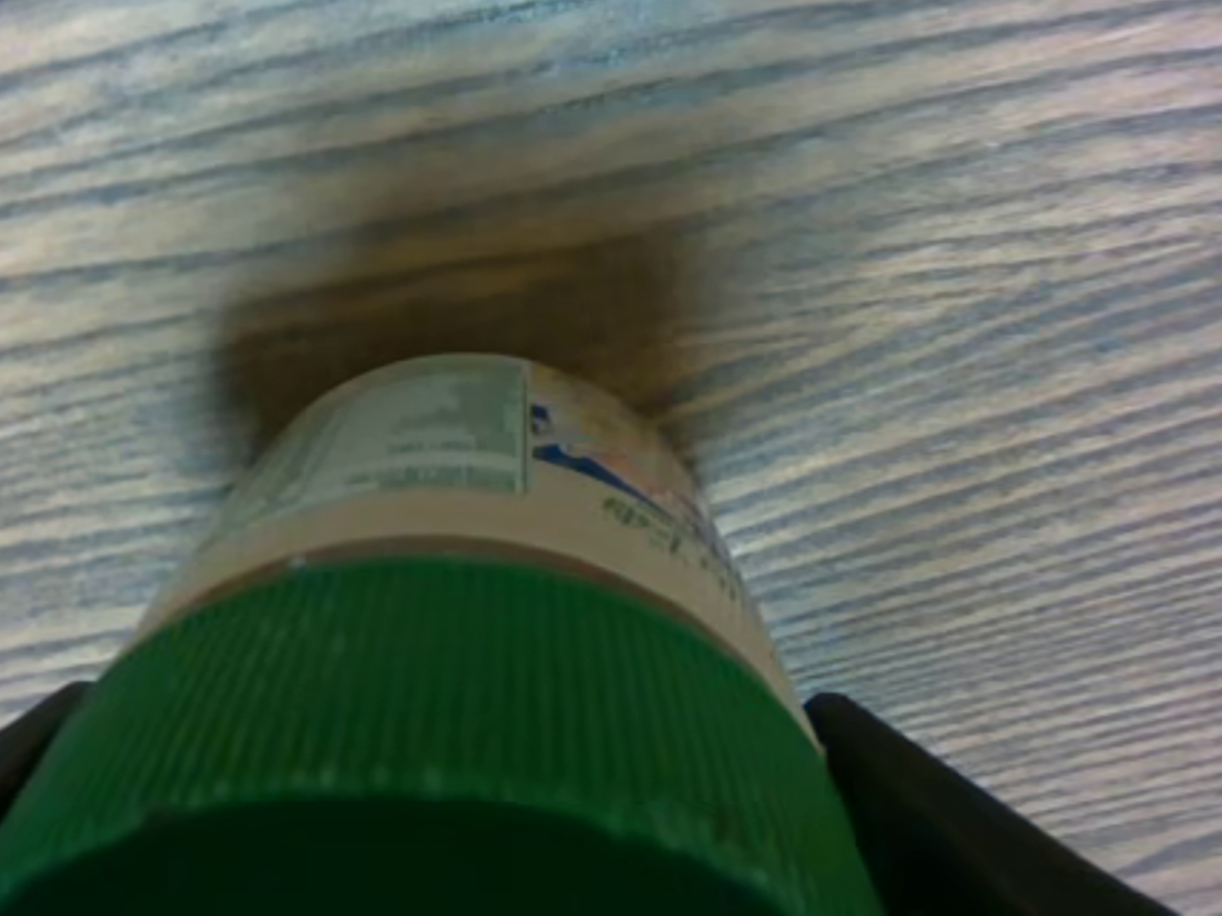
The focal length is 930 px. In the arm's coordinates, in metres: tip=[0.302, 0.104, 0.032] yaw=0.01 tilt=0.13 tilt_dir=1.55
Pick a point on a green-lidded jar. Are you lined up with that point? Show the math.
Green-lidded jar: pixel (442, 711)
Where the gripper would land: (480, 559)
Offset right in the image: about -0.003 m
Offset up in the image: about 0.025 m, ignoring height (the point only appears below the landing spot because of the viewpoint)
Image right, in the arm's axes = (cos(yaw), sin(yaw)) = (cos(0.01), sin(0.01)) = (1.000, 0.010)
Image up, in the arm's axes = (-sin(yaw), cos(yaw)) = (-0.010, 1.000)
Move = offset right * image right + offset up * image up = -0.003 * (1.000, 0.010) + 0.025 * (-0.010, 1.000) = (-0.003, 0.025) m
New position = tip + move = (0.302, 0.104) + (-0.003, 0.025) = (0.299, 0.129) m
Length of the move = sqrt((-0.003)^2 + 0.025^2) = 0.025 m
Lined up (within 0.02 m)? 0.025 >= 0.02, so no
